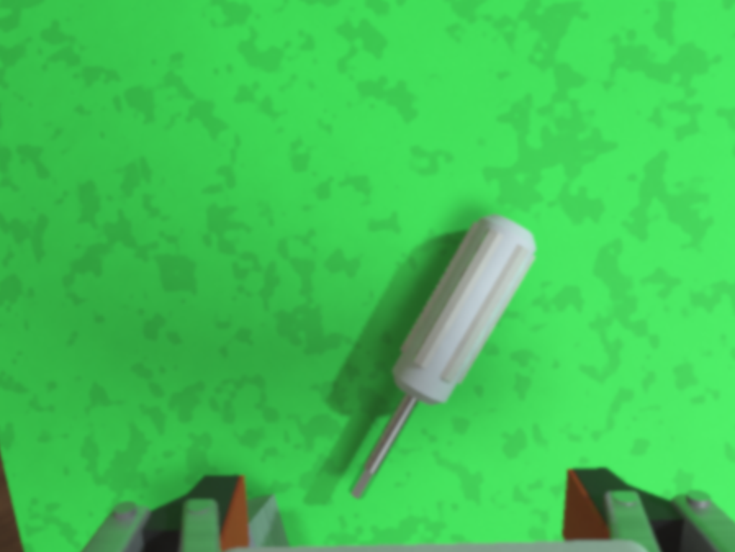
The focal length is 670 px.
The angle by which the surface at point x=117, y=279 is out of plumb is 90 deg.
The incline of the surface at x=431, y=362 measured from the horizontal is 7 deg.
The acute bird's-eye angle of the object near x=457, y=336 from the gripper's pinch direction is 59 deg.
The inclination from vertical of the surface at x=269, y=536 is 0 deg.
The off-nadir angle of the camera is 7 deg.
